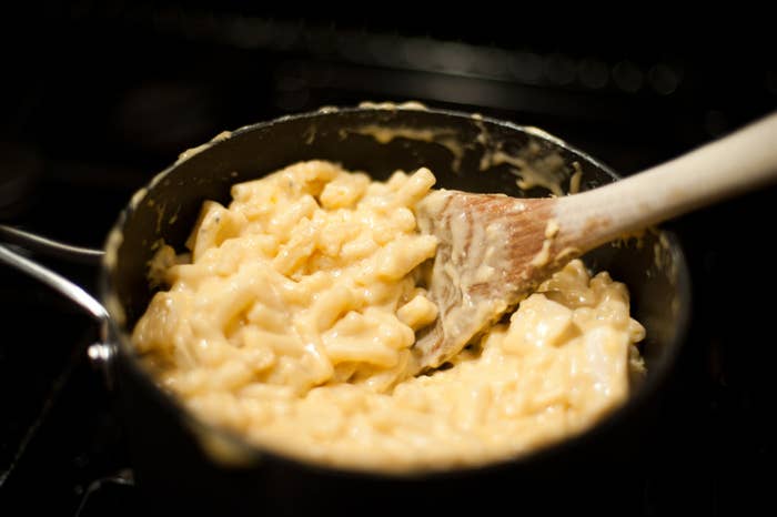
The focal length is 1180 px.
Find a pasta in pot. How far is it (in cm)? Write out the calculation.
Location: (354, 321)
Opposite edges: (154, 267), (625, 387)
Apparent size = sqrt((625 - 154)^2 + (387 - 267)^2) = 486 px
Physical size: about 15.9 cm
Distance = focal length * physical size / apparent size = 1180 * 15.9 / 486 = 38.6 cm
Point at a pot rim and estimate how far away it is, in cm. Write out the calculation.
Location: (361, 473)
Opposite edges: (99, 295), (680, 348)
Apparent size = sqrt((680 - 99)^2 + (348 - 295)^2) = 583 px
Physical size: about 15.9 cm
Distance = focal length * physical size / apparent size = 1180 * 15.9 / 583 = 32.2 cm
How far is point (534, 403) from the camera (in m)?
0.368
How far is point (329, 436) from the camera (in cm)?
34.6
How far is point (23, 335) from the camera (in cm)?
48.9
